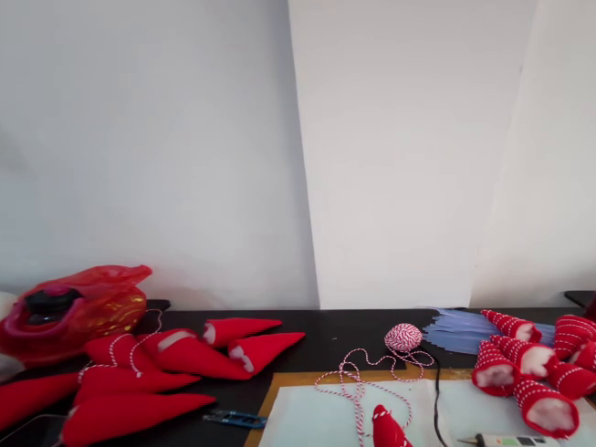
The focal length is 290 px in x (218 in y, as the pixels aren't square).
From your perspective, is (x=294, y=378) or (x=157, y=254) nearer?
(x=294, y=378)

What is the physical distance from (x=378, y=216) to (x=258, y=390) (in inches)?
23.77

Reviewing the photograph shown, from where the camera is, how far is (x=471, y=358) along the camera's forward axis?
0.475 m

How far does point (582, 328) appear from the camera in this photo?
1.422ft

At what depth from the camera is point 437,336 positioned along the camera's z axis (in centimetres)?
56.2

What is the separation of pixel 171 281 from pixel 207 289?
0.111 metres

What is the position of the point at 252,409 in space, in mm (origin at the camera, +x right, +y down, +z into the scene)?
(-77, 403, 463)

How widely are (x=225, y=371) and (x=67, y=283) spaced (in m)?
0.458

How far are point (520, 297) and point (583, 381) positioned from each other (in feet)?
1.610

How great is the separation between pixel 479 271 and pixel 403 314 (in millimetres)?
323

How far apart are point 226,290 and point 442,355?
635 millimetres

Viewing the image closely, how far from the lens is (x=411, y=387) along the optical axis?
43.0 cm

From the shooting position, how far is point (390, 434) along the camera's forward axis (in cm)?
22.4

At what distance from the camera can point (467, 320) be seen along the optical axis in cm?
61.0

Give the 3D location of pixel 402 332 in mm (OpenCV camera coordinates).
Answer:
(210, 298, 533)

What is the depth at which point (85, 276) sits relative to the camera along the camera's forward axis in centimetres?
84.0

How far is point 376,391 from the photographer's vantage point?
1.445 feet

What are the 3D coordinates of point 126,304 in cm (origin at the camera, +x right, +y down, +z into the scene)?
(-38.5, 25.9, 80.9)

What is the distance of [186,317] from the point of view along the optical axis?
1.238 meters
